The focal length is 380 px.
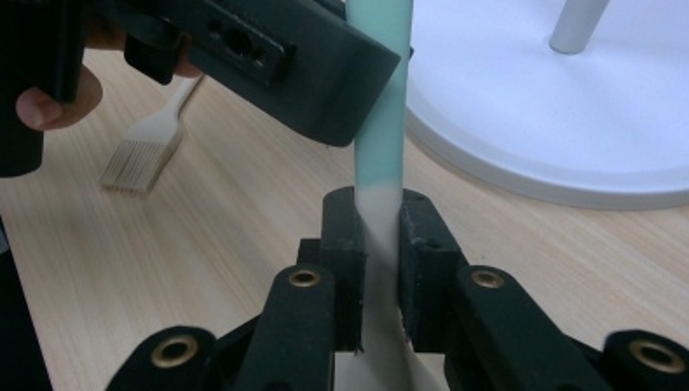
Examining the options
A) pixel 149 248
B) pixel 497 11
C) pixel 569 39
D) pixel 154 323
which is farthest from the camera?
pixel 497 11

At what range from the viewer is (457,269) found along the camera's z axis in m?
0.071

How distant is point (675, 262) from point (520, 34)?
0.146 meters

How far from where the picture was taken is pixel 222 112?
0.743ft

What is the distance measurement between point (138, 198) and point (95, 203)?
0.024 metres

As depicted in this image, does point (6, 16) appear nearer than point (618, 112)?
Yes

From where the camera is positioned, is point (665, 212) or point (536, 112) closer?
point (665, 212)

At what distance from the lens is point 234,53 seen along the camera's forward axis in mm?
62

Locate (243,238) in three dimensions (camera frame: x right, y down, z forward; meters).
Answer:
(-0.047, 0.020, 0.175)

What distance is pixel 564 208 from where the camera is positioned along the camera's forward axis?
6.63 inches

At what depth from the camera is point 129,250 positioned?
177 millimetres

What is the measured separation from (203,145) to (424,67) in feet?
0.437

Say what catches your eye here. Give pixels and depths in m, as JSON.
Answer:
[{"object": "flat pastry brush", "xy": [145, 150], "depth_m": 0.208}]

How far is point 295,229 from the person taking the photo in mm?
175

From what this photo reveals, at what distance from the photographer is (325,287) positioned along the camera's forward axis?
0.213 ft

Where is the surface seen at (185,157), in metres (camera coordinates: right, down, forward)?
(-0.088, -0.021, 0.208)

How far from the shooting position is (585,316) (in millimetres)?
142

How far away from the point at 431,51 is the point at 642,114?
0.111 meters
